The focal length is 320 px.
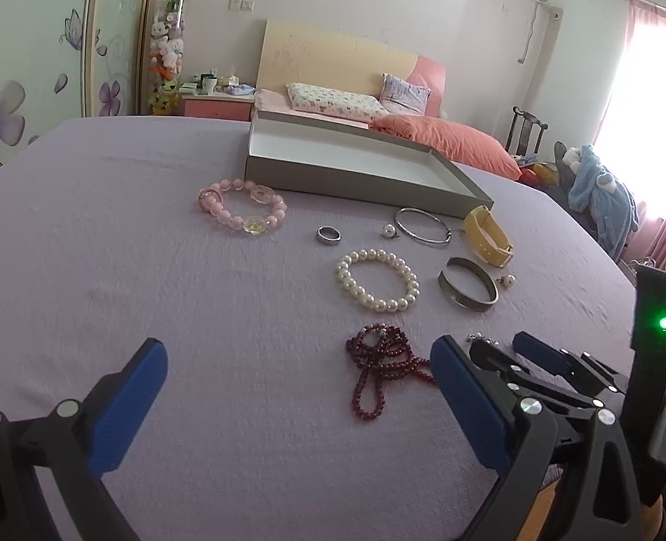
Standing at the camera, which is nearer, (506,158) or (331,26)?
(506,158)

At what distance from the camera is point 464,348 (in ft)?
0.73

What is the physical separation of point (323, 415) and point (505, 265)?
0.948ft

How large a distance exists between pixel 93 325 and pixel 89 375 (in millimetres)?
36

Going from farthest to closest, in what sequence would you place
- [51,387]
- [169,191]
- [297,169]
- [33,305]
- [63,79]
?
[63,79] > [297,169] > [169,191] > [33,305] > [51,387]

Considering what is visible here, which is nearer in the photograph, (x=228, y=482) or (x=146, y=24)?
(x=228, y=482)

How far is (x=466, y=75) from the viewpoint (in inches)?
88.66

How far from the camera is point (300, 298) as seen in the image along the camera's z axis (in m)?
0.22

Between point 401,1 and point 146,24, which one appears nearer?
point 146,24

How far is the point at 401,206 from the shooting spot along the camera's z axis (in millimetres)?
369

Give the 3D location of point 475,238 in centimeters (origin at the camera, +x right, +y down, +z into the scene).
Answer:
(16.5, -3.5, 33.9)

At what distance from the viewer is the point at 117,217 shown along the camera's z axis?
0.751 feet

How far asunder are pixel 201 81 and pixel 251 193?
1.98 meters

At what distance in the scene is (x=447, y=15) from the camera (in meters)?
1.85

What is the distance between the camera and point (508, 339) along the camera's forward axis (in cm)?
24.4

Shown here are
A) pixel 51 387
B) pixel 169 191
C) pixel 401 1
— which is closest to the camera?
pixel 51 387

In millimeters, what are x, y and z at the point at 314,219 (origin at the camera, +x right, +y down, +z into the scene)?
(-17, -49, 302)

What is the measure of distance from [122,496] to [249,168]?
29.9 cm

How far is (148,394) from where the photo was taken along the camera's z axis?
8.3cm

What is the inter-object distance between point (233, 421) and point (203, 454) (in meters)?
0.02

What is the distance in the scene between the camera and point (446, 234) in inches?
13.95

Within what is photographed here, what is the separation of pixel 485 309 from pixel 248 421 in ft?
0.71

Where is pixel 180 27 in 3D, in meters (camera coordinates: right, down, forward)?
(-0.946, -1.566, 1.412)
